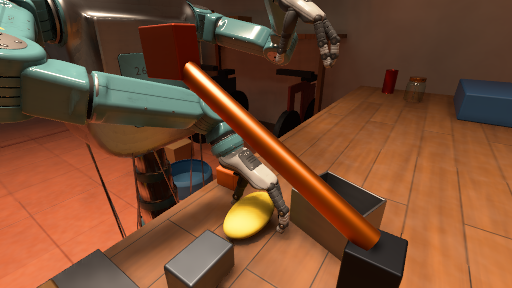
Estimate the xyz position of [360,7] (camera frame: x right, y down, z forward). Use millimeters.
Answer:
(1015, -1325, 2366)

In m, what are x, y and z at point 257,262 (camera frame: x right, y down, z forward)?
(0.003, 0.198, 0.407)

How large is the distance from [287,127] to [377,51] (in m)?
1.170

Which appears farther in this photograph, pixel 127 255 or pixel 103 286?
pixel 127 255

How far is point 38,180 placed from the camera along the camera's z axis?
2257mm

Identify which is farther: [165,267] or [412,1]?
[412,1]

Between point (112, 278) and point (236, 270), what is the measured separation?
18.7 centimetres

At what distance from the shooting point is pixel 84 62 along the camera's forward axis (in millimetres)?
558

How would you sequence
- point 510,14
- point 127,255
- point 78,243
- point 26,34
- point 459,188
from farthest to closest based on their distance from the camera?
1. point 510,14
2. point 78,243
3. point 459,188
4. point 127,255
5. point 26,34

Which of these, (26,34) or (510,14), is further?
(510,14)

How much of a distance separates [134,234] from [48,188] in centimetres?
232.5

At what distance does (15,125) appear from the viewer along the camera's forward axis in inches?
141.23

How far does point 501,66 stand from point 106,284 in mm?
2835

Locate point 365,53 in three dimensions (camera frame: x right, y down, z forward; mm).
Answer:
(1113, -919, 2476)

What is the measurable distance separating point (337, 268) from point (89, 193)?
2297 mm

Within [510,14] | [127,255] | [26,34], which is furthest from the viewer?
[510,14]

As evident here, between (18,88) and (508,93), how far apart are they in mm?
1528

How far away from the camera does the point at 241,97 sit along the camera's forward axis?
329.3 centimetres

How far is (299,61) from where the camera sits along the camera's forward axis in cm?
290.1

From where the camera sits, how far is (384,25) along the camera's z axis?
2.305m

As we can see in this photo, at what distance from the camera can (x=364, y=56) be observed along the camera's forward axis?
2.490 meters

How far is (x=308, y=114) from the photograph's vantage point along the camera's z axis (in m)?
2.748

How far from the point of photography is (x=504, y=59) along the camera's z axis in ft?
6.342
